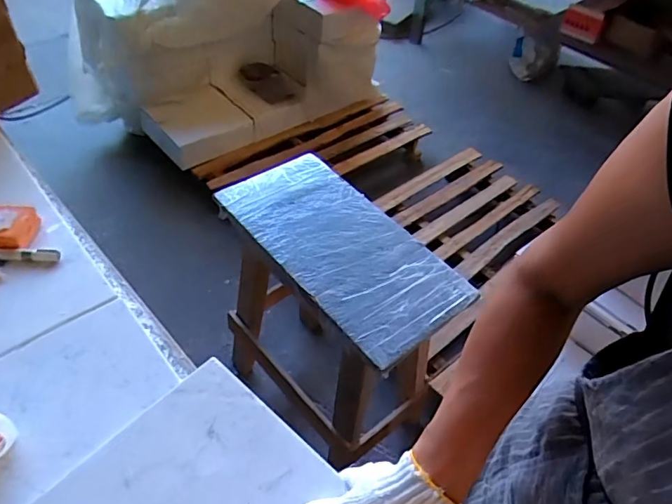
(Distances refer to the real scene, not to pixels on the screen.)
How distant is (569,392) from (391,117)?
5.611ft

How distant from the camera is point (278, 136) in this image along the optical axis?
73.77 inches

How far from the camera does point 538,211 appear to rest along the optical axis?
5.530ft

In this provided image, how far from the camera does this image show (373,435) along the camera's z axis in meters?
1.111

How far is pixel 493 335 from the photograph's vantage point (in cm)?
37.4

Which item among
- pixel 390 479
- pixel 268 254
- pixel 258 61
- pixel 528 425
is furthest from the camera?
pixel 258 61

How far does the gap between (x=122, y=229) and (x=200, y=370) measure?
1.391 meters

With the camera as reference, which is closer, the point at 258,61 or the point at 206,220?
the point at 206,220

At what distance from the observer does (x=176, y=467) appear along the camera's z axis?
45.5 cm

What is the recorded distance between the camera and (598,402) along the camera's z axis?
26.6 cm

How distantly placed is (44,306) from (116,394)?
0.531 feet

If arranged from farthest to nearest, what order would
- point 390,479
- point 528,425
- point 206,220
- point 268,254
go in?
point 206,220 → point 268,254 → point 528,425 → point 390,479

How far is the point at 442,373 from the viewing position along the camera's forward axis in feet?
4.261

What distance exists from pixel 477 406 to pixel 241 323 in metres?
0.913

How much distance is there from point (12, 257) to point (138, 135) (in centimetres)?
150.8

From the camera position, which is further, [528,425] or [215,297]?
[215,297]

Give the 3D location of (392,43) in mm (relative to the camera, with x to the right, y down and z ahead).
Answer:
(274, -1011, 2292)

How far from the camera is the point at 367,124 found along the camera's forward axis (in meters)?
1.926

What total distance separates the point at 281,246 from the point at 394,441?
27.87 inches

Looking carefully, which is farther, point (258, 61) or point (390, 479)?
point (258, 61)

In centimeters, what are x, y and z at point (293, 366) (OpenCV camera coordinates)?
(-12.6, 34.4, 142.5)

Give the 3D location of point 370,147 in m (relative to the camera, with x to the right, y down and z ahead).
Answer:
(0.138, -0.415, 1.878)

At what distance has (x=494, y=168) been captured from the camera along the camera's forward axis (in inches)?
72.87
